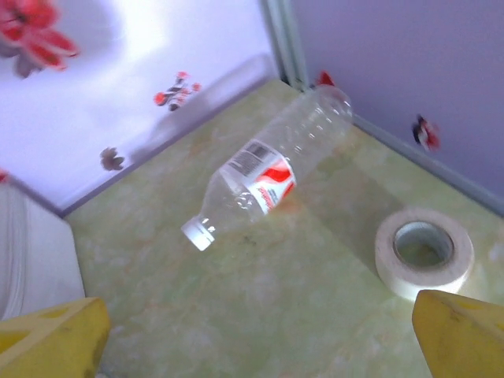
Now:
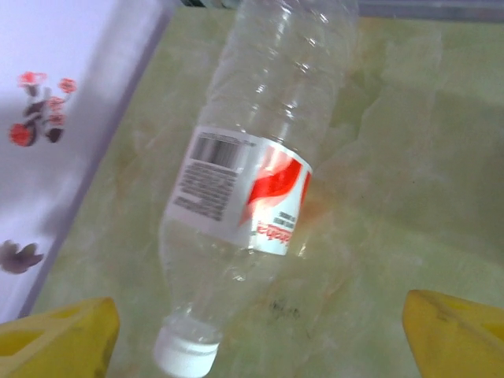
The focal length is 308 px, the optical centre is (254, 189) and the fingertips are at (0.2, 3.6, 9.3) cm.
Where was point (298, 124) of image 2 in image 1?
[298, 157]
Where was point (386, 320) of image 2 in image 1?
[293, 260]
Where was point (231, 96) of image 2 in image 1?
[275, 132]
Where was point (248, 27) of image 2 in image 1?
[298, 109]
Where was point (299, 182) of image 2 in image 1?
[287, 182]
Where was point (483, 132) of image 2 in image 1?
[378, 201]
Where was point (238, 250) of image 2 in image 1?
[246, 193]
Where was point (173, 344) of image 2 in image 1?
[196, 225]
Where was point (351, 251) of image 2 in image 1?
[295, 226]
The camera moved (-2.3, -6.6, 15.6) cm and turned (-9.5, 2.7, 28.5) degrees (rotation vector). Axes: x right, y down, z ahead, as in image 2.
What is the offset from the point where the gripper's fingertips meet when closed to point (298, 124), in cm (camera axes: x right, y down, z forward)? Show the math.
In image 1: (298, 157)
Lens distortion: small
Without the rotation = (298, 157) rotated by (9.5, -2.7, -28.5) degrees = (251, 92)
Parallax in x = 251 − 298 = -47 px
Pixels from centre = 251 − 254 = -3 px
Depth = (focal length × move right − pixels from centre × move ahead) ÷ parallax = (308 × (-2.3) − (-3) × 15.6) ÷ (-47) = (-708.4 − (-46.8)) ÷ (-47) = -661.6 ÷ (-47) = 14.1 cm
Right of the camera = (x − centre x) × depth ÷ focal length = (298 − 254) × 14.1 ÷ 308 = 2.0 cm
Down from the camera = (y − centre y) × depth ÷ focal length = (124 − 189) × 14.1 ÷ 308 = -3.0 cm
Offset = (right, down, depth) − fingertips = (2.0, -3.0, 14.1) − (0.2, 3.6, 9.3) = (1.8, -6.6, 4.8) cm
Would the fingertips close on that exact spot? no
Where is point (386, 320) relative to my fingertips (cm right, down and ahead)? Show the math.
In image 1: (293, 260)
Lens distortion: small
Without the rotation = (293, 260) rotated by (9.5, -2.7, -28.5) degrees = (294, 187)
Parallax in y = 187 − 320 = -133 px
Pixels from centre = 187 − 189 = -2 px
Depth = (focal length × move down − pixels from centre × move ahead) ÷ parallax = (308 × (-6.6) − (-2) × 15.6) ÷ (-133) = (-2032.8 − (-31.2)) ÷ (-133) = -2001.6 ÷ (-133) = 15.0 cm
Right of the camera = (x − centre x) × depth ÷ focal length = (386 − 254) × 15.0 ÷ 308 = 6.4 cm
Down from the camera = (y − centre y) × depth ÷ focal length = (320 − 189) × 15.0 ÷ 308 = 6.4 cm
Offset = (right, down, depth) − fingertips = (6.4, 6.4, 15.0) − (0.2, 3.6, 9.3) = (6.2, 2.8, 5.7) cm
Would the fingertips close on that exact spot? no
